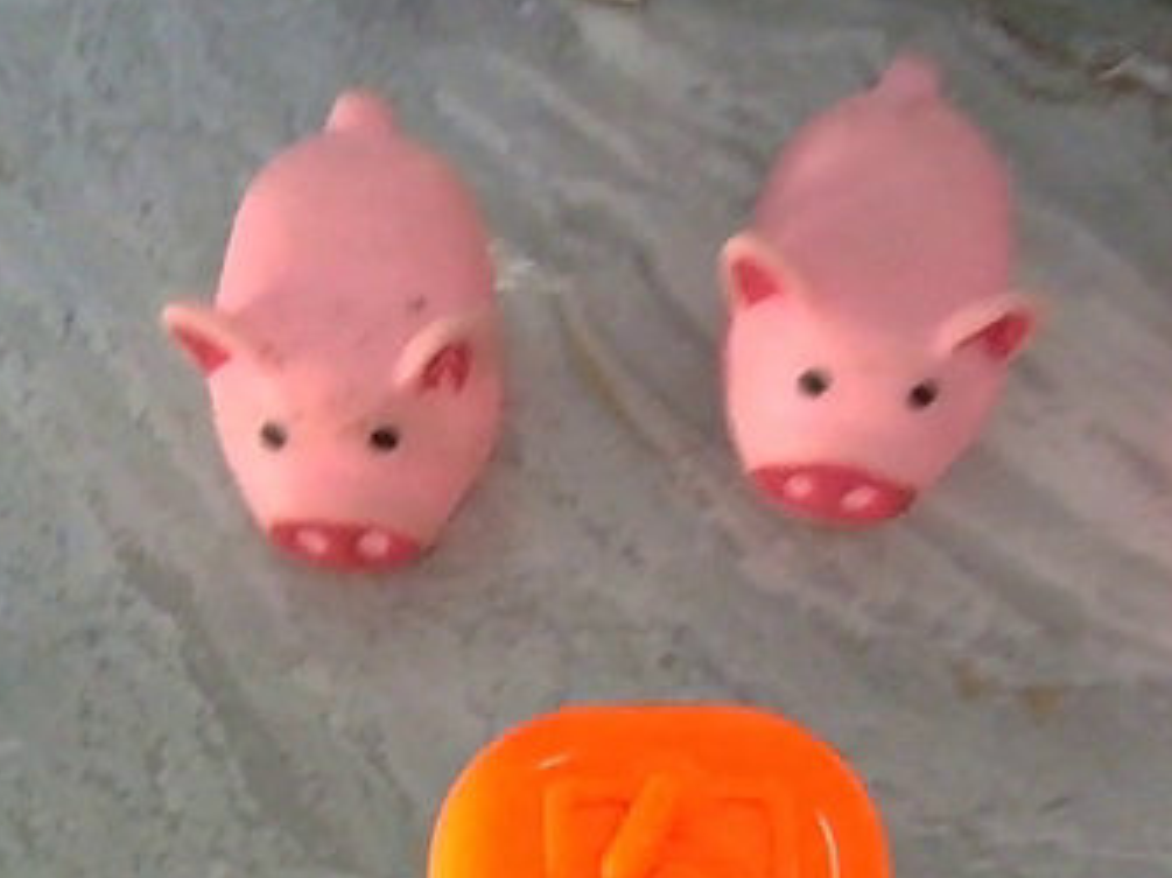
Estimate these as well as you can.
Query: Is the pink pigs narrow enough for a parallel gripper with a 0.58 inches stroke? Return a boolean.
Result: False
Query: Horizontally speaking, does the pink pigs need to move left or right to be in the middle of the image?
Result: left
